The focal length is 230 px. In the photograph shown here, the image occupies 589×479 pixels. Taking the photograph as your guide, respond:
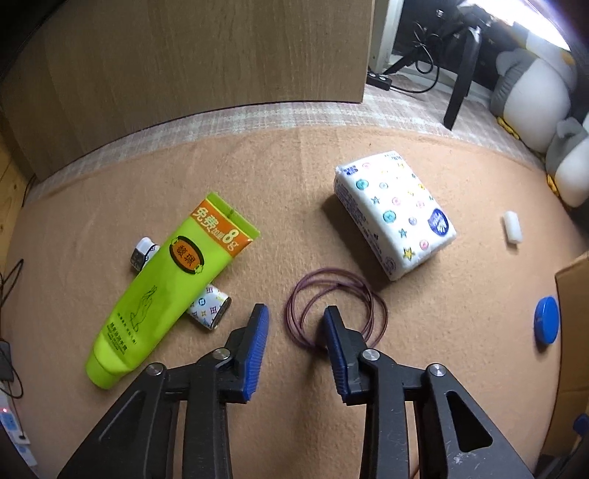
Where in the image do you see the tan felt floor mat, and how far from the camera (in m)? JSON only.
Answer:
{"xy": [459, 331], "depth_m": 0.121}

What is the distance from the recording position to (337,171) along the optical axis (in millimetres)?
136

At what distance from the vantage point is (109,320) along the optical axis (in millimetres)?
105

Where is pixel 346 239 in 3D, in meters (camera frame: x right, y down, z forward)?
(0.034, -0.008, 0.146)

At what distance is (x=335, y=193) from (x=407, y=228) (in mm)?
62

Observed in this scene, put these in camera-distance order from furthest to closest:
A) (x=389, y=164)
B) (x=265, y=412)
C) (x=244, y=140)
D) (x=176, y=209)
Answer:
(x=244, y=140) → (x=176, y=209) → (x=389, y=164) → (x=265, y=412)

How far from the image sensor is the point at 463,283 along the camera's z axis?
133 millimetres

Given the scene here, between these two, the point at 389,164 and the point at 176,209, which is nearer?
the point at 389,164

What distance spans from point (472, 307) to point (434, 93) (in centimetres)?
32.3

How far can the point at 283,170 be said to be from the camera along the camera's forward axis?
16.8 centimetres

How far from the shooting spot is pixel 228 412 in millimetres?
106

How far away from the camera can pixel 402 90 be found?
231mm

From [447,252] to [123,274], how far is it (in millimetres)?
246

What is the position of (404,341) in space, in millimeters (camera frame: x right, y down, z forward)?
(67, 56, 121)

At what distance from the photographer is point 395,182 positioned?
0.13 meters

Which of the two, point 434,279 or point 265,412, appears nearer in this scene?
point 265,412

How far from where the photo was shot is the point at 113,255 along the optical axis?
0.467 feet

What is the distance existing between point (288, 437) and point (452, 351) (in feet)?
0.39
